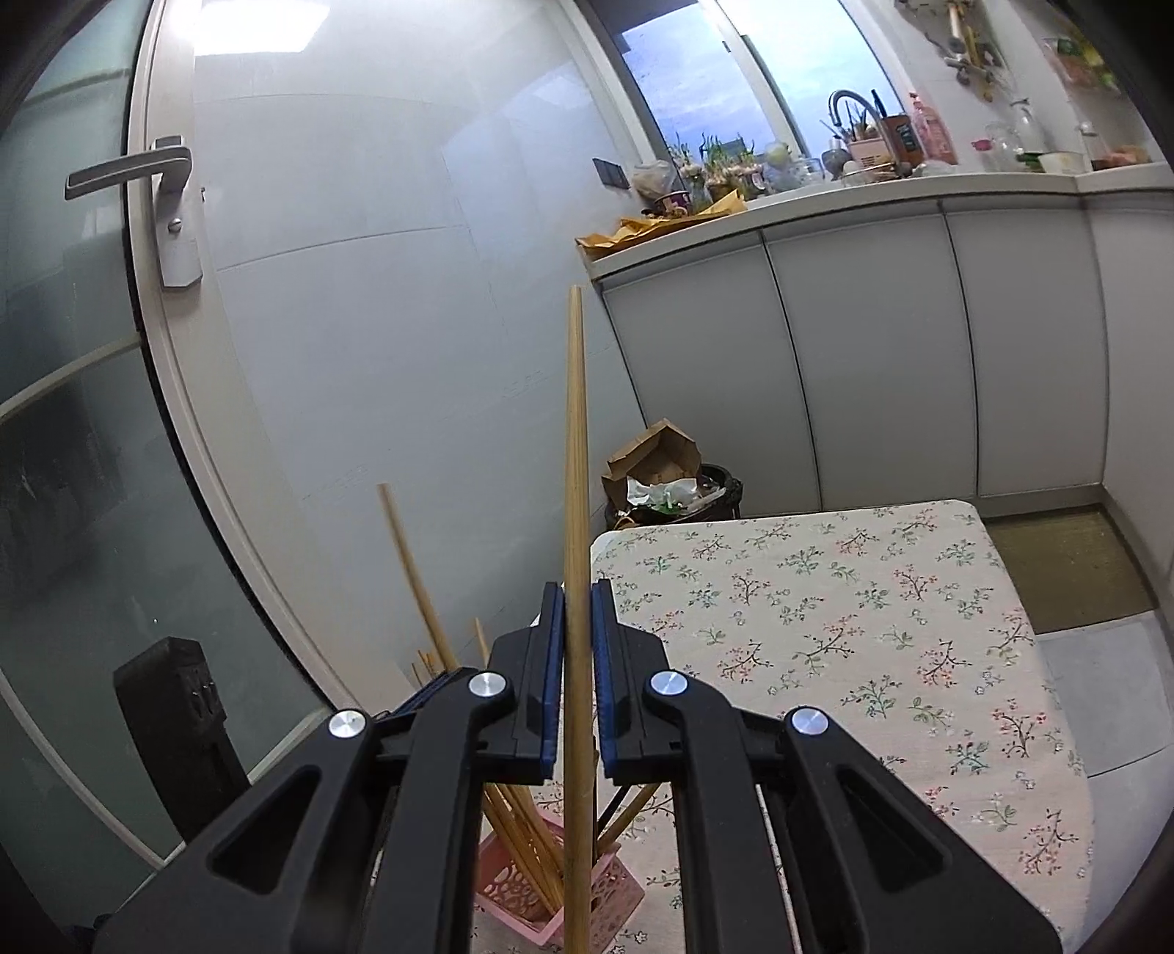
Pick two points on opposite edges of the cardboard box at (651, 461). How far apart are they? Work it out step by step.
True size ≈ 20.8 cm
Edges: (602, 484), (692, 442)
Apparent size = √((692 − 602)² + (484 − 442)²) = 99 px
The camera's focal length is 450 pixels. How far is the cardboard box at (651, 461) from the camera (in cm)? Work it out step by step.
Distance = focal length × true size ÷ apparent size = 450 × 20.8 ÷ 99 = 94.5 cm
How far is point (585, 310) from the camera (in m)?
0.960
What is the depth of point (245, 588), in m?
0.295
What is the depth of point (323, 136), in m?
0.442
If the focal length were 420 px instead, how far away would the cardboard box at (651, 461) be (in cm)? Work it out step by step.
Distance = focal length × true size ÷ apparent size = 420 × 20.8 ÷ 99 = 88.2 cm
